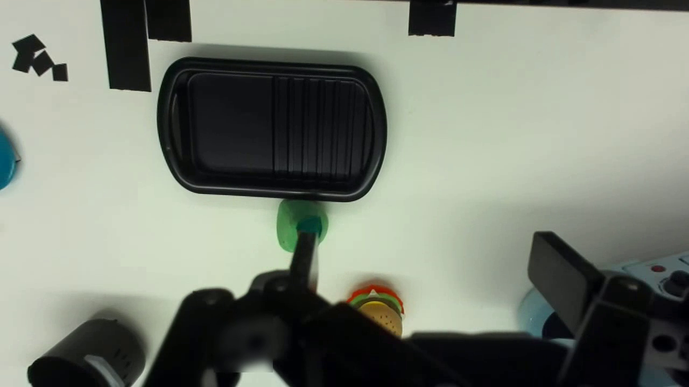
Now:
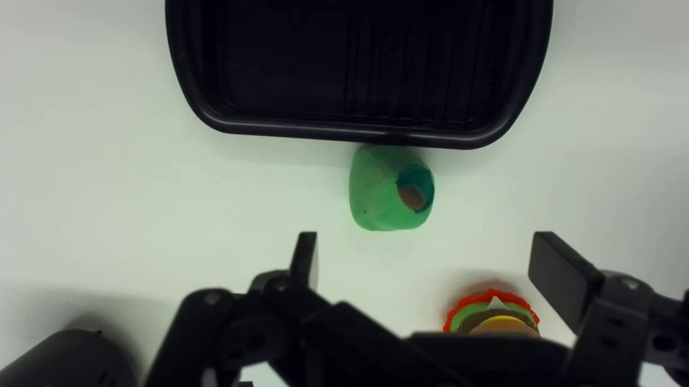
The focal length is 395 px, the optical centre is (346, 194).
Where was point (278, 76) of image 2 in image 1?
[230, 156]
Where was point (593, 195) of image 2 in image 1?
[429, 226]
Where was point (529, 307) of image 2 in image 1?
[397, 296]
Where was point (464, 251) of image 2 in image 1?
[354, 261]
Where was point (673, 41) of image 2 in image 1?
[464, 137]
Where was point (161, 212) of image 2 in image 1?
[156, 240]
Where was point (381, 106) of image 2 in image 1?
[296, 174]
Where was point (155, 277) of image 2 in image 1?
[153, 282]
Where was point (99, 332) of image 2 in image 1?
[115, 320]
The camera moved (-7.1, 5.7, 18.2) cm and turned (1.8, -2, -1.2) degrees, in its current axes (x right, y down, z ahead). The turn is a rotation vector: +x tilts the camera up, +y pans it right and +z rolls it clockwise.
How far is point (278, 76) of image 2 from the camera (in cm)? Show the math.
Match in image 1: (230, 156)
Lens distortion: small
Corrected for the turn = (230, 156) rotated by (-1.8, 2, 1.2) degrees = (246, 167)
Shift in y = 167 - 76 = 91 px
Pixels from centre = 167 - 194 = -27 px
Depth = (focal length * move down - pixels from centre * move ahead) / shift = (395 * 5.7 - (-27) * 18.2) / 91 = (2251.5 - (-491.4)) / 91 = 2742.9 / 91 = 30.1 cm
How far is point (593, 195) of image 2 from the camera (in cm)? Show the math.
Match in image 1: (429, 226)
Lens distortion: small
Corrected for the turn = (429, 226) rotated by (-1.8, 2, 1.2) degrees = (443, 241)
Shift in x = 443 - 593 = -150 px
Pixels from centre = 443 - 346 = 97 px
Depth = (focal length * move right - pixels from centre * move ahead) / shift = (395 * (-7.1) - 97 * 18.2) / (-150) = (-2804.5 - 1765.4) / (-150) = -4569.9 / (-150) = 30.5 cm
